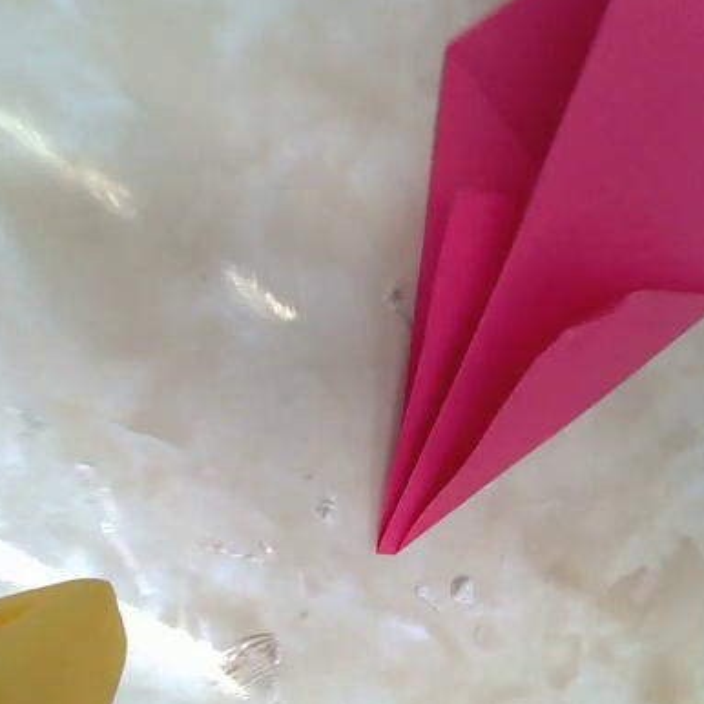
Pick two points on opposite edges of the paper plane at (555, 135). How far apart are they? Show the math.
Physical size ≈ 10.7 cm
Opposite edges: (471, 27), (699, 320)
Size in pixels = √((699 - 471)² + (320 - 27)²) = 371 px
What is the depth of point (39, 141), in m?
0.146
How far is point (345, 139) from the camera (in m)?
0.169
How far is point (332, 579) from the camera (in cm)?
18.5
